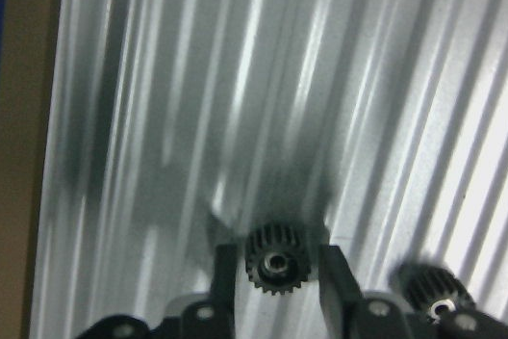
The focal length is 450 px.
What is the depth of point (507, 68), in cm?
14.2
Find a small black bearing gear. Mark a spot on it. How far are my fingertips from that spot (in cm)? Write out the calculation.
Where the fingertips would meet: pixel (277, 273), depth: about 16.0 cm
Small black bearing gear: pixel (277, 263), depth: about 15.1 cm
Forward = object depth - fingertip depth = 15.1 - 16.0 = -0.9 cm
Right of the fingertips: about -0.1 cm
Down from the fingertips: about -0.6 cm
Straight-line distance = sqrt(forward^2 + right^2 + down^2) = sqrt((-0.9)^2 + (-0.1)^2 + (-0.6)^2) = 1.1 cm
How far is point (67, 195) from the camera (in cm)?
15.4
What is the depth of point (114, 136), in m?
0.149
